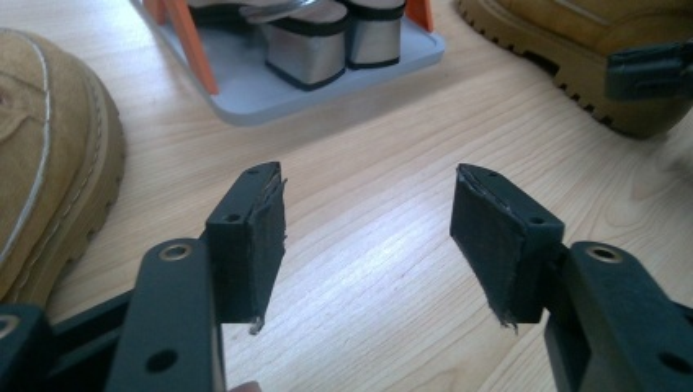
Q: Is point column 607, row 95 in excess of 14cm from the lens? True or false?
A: true
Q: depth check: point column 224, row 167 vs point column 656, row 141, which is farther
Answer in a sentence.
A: When point column 224, row 167 and point column 656, row 141 are compared by camera distance, the farther is point column 656, row 141.
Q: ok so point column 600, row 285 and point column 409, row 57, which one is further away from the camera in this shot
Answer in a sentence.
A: For point column 600, row 285 versus point column 409, row 57, the deeper object is point column 409, row 57.
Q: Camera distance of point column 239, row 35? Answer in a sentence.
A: The distance from the camera to point column 239, row 35 is 32.0cm.
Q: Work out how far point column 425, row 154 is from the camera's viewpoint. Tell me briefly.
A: Measured from the camera, point column 425, row 154 is 27.3cm away.
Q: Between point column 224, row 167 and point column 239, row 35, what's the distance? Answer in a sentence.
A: As the crow flies, point column 224, row 167 to point column 239, row 35 is 15.2cm.
